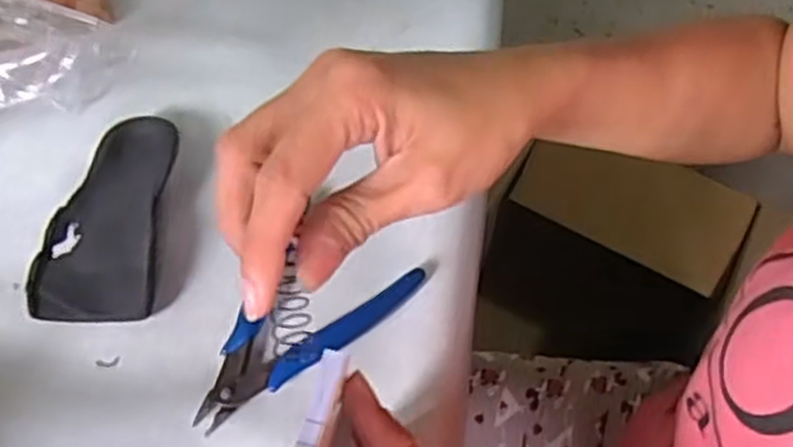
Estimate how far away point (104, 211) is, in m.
0.403
